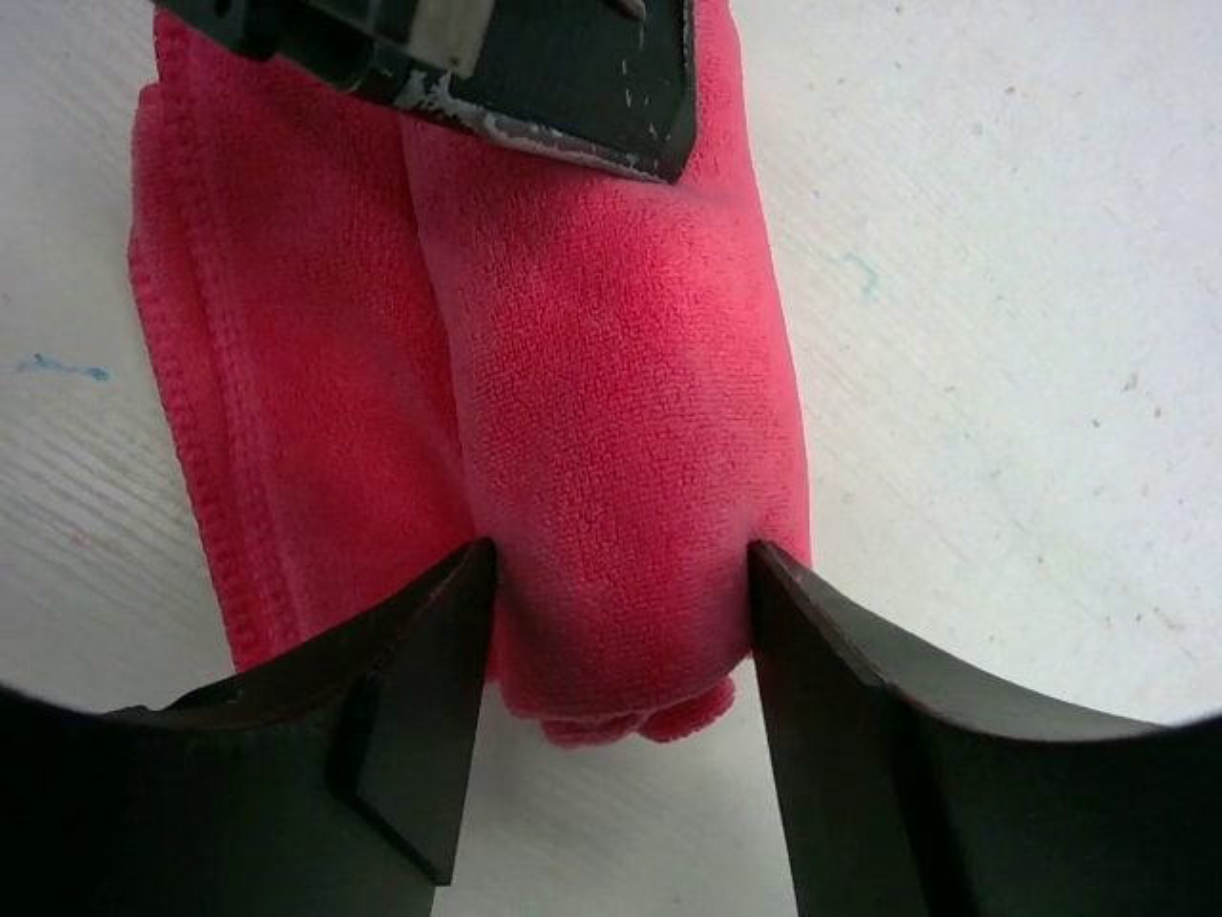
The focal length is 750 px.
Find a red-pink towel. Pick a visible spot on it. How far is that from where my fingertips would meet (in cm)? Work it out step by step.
Where the fingertips would meet: at (619, 561), depth ≈ 14.9 cm
Red-pink towel: at (430, 339), depth ≈ 15.4 cm
Ahead = object depth - fingertip depth = 15.4 - 14.9 = 0.5 cm
Right of the fingertips ≈ -3.9 cm
Down from the fingertips ≈ -4.5 cm
Total distance = √(ahead² + right² + down²) = √(0.5² + (-3.9)² + (-4.5)²) = 6.0 cm
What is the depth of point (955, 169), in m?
0.223
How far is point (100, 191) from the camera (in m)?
0.158
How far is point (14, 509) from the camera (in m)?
0.154
